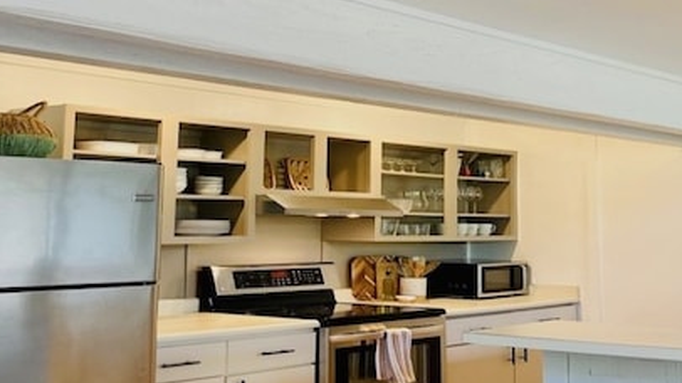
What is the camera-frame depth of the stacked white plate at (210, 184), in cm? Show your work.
Opposite edges: (194, 185), (224, 185)
True size across the line of sight ~ 16.5 cm
Apparent size = 224 - 194 = 30 px
Focal length ~ 870 px
Distance = focal length * true size / apparent size = 870 * 16.5 / 30 = 478.5 cm
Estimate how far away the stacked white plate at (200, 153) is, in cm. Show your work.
Opposite edges: (177, 153), (223, 155)
True size across the line of sight ~ 24.7 cm
Apparent size = sqrt((223 - 177)**2 + (155 - 153)**2) = 46 px
Distance = focal length * true size / apparent size = 870 * 24.7 / 46 = 467.2 cm
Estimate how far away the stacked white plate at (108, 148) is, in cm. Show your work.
Opposite edges: (75, 145), (139, 150)
True size across the line of sight ~ 31.2 cm
Apparent size = sqrt((139 - 75)**2 + (150 - 145)**2) = 64 px
Distance = focal length * true size / apparent size = 870 * 31.2 / 64 = 424.1 cm
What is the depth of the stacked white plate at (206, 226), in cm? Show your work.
Opposite edges: (175, 226), (231, 227)
True size across the line of sight ~ 30.1 cm
Apparent size = sqrt((231 - 175)**2 + (227 - 226)**2) = 56 px
Distance = focal length * true size / apparent size = 870 * 30.1 / 56 = 467.6 cm
